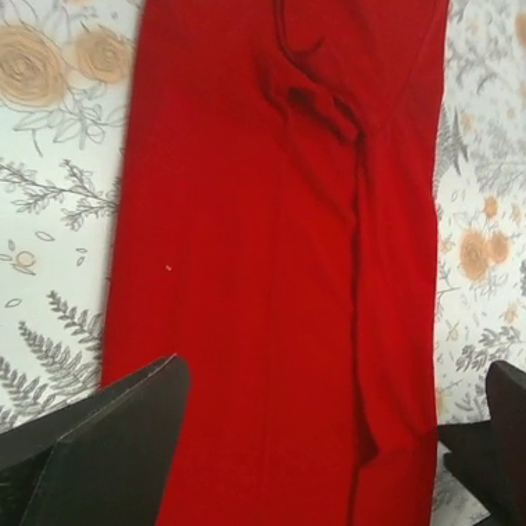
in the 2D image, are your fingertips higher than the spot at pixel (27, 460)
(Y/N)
Y

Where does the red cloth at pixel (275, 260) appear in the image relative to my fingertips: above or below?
above

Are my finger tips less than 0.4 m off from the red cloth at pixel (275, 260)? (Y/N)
Y

